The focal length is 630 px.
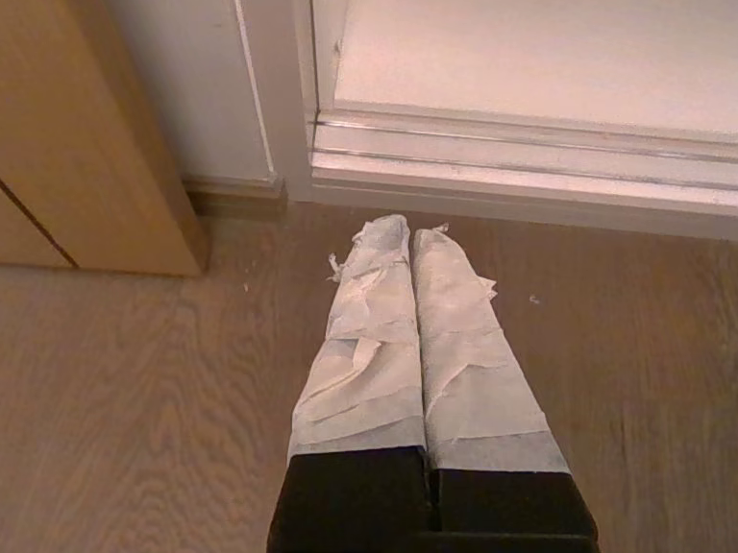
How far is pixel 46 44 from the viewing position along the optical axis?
394mm

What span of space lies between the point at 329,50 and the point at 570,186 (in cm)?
32.8

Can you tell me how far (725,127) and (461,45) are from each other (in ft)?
1.122

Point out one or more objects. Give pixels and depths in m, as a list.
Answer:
- floor (16, 412): 0.675 m

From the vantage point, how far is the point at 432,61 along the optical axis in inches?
31.79

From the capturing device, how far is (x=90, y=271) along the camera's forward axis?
745mm

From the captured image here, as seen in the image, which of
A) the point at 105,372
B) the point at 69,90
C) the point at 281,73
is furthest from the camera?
the point at 105,372

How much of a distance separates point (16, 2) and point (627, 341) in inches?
26.99

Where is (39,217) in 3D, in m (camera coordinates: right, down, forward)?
(-0.328, -0.059, 0.606)

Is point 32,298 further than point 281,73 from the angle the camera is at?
Yes

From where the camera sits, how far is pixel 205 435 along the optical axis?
674 millimetres

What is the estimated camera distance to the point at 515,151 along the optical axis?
0.762m

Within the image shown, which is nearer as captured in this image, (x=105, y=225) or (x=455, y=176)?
(x=105, y=225)

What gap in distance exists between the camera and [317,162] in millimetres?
752

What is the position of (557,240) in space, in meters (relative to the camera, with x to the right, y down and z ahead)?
(0.238, -0.045, 0.794)

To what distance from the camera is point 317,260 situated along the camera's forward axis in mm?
768

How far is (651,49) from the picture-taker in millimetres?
825

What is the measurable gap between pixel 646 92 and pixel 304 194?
453 mm
